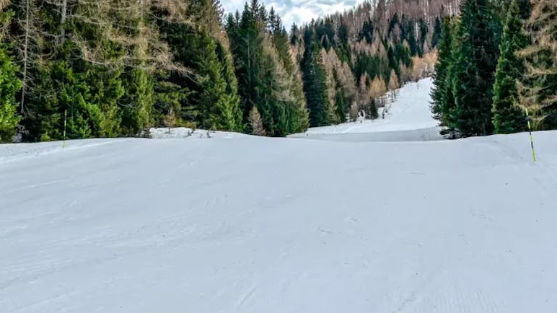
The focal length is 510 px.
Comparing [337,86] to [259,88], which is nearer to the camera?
[259,88]

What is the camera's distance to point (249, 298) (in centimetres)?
412

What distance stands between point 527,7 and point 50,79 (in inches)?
1155

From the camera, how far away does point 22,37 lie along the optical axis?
17.7 meters

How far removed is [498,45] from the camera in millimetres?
35336

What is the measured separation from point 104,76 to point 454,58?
3177 centimetres

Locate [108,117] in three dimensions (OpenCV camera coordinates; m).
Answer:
(-6.62, -1.53, 19.30)

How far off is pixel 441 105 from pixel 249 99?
59.2ft

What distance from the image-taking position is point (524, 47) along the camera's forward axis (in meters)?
27.3

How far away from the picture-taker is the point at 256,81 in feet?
165

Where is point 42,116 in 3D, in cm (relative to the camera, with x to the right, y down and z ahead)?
(-867, -147, 1797)

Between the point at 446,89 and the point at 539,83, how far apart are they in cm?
2008

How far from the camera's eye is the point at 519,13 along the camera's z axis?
29358mm

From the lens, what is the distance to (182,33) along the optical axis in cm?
2902

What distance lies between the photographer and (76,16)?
17954 mm

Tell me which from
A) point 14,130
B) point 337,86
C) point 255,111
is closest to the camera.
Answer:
point 14,130

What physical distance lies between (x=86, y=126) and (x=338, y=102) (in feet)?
200

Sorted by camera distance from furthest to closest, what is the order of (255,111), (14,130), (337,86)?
(337,86)
(255,111)
(14,130)

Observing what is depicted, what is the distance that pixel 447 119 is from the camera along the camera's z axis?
138ft

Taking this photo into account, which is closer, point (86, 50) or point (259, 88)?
point (86, 50)

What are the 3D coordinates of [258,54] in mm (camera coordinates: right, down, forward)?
(-2157, -10176, 50889)

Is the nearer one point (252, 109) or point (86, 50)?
point (86, 50)

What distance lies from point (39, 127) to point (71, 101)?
62.3 inches
